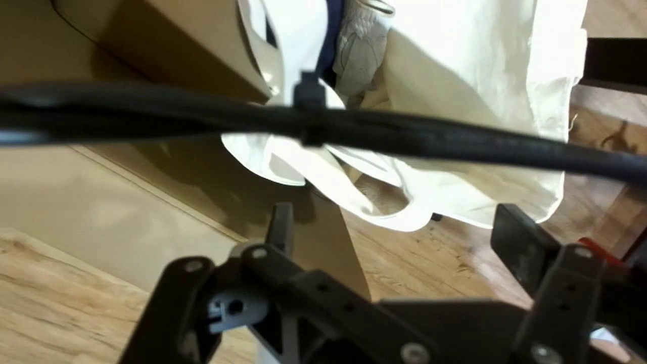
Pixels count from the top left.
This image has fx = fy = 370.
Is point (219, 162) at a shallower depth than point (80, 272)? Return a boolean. true
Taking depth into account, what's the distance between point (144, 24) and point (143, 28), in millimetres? 5mm
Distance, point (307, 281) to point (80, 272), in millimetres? 1312mm
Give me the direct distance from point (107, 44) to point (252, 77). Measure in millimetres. 183mm
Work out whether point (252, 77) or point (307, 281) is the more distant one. point (252, 77)
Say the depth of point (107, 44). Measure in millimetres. 469mm
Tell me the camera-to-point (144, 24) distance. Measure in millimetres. 463mm
